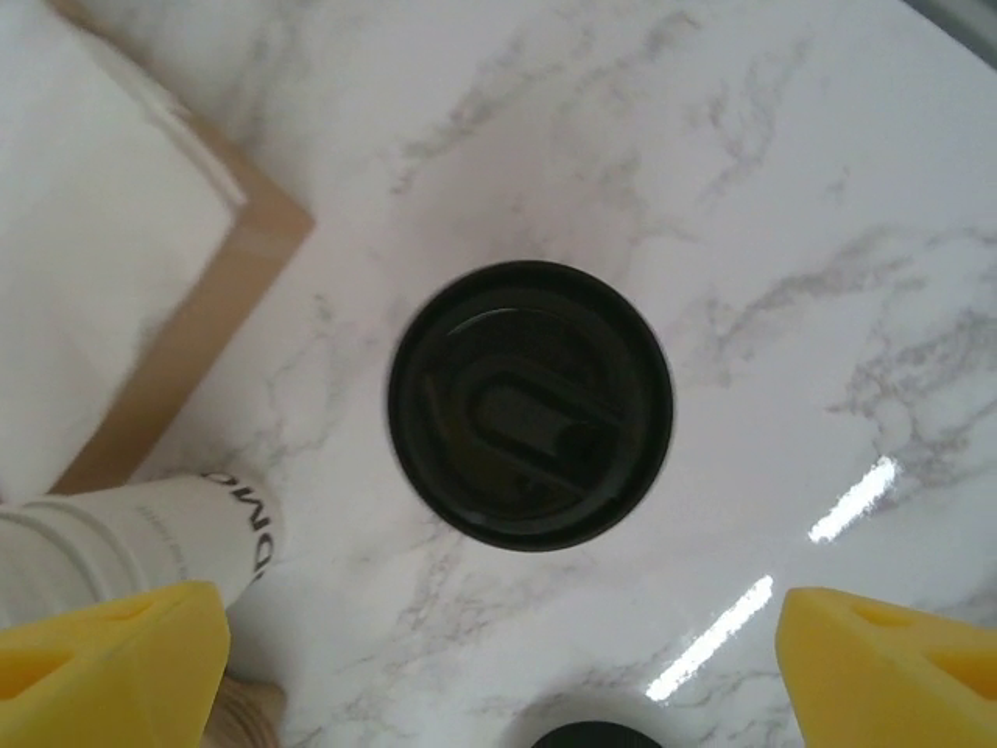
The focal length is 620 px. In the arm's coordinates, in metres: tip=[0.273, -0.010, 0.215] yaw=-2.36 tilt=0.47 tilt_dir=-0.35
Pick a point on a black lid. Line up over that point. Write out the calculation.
Black lid: at (530, 405)
Going straight down, the gripper lands at: (566, 496)
Offset right in the image ≈ -0.010 m
Offset up in the image ≈ 0.025 m
Image right, in the arm's axes = (cos(yaw), sin(yaw)) = (cos(-2.36), sin(-2.36)) = (-0.710, -0.704)
Image up, in the arm's axes = (-sin(yaw), cos(yaw)) = (0.704, -0.710)
Move = offset right · image right + offset up · image up = -0.010 · (-0.710, -0.704) + 0.025 · (0.704, -0.710) = (0.025, -0.011) m
New position = tip + move = (0.273, -0.010) + (0.025, -0.011) = (0.298, -0.021) m
Length of the move = √(0.025² + (-0.011)²) = 0.027 m
Lined up before moving (within 0.02 m)? 0.027 ≥ 0.02, so no
